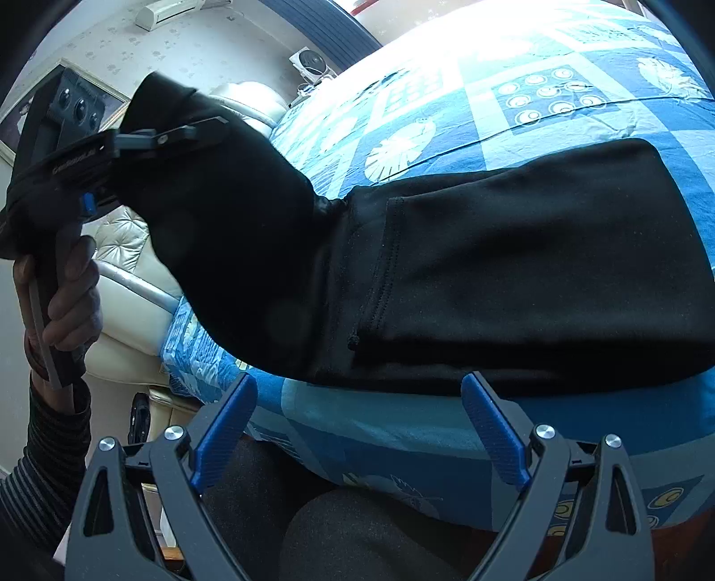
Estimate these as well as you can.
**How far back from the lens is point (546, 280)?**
12.9 centimetres

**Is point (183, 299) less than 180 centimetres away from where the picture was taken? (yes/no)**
Yes

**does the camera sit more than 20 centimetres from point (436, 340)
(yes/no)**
No

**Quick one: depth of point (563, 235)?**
12.4 centimetres

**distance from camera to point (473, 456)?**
13.7 centimetres

